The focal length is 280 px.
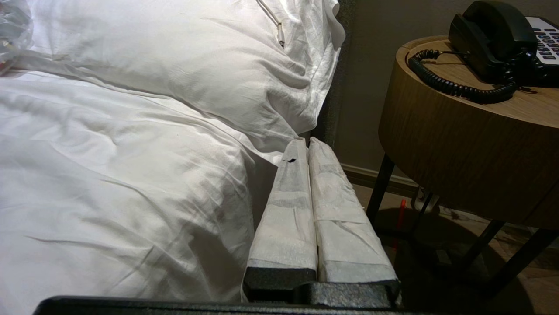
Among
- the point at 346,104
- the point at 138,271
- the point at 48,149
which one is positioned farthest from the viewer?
the point at 346,104

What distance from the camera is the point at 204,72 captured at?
1.240ft

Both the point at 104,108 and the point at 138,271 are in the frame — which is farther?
the point at 104,108

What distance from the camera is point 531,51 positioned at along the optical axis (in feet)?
1.349

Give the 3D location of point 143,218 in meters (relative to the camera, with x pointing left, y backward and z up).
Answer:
(0.124, -0.250, -0.049)

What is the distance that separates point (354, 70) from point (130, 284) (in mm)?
799

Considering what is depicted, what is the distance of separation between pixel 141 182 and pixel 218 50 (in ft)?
0.701

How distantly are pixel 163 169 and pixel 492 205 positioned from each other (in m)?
0.464

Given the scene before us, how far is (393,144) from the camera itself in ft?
1.693

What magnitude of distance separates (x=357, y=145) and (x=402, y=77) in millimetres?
564

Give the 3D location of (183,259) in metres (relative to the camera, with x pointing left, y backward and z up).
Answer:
(0.092, -0.262, -0.089)

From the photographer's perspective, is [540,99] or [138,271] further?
[540,99]

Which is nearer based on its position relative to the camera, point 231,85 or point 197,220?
point 197,220

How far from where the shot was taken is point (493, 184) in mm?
405

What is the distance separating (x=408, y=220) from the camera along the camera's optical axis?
37.44 inches

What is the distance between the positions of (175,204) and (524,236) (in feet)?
3.656

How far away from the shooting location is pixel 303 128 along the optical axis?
472 mm

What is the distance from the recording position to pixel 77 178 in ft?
0.886

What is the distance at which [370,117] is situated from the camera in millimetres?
929

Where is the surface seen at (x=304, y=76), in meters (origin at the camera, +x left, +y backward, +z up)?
(-0.039, -0.503, 0.154)

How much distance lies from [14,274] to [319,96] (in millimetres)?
470

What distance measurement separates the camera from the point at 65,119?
34.5cm

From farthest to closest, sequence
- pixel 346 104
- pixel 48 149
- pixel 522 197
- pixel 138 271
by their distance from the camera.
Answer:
pixel 346 104 > pixel 522 197 > pixel 48 149 > pixel 138 271
